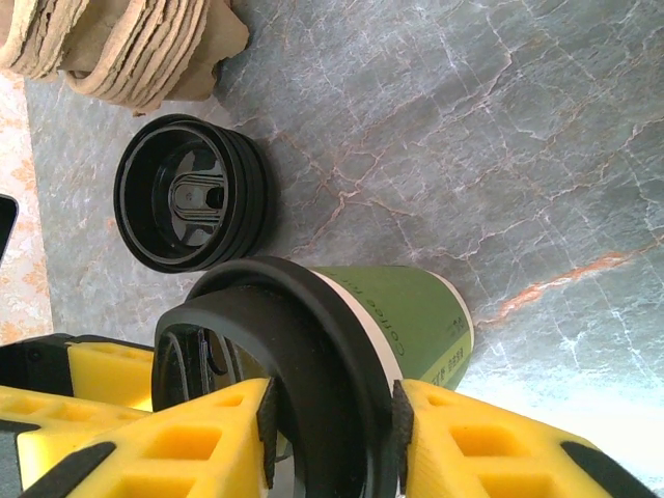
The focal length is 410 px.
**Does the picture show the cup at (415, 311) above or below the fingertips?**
above

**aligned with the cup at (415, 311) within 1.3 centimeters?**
no

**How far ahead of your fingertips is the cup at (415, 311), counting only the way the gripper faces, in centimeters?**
5 centimeters

